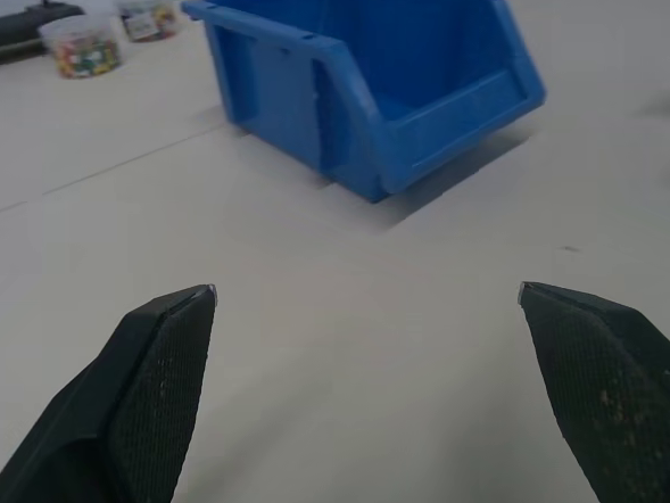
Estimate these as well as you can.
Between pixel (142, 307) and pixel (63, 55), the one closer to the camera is pixel (142, 307).
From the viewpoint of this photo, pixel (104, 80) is 15.9 in away.
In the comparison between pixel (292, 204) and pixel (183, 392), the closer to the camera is pixel (183, 392).
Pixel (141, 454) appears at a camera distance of 2.5 in.
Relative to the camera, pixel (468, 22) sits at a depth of 9.5 in.
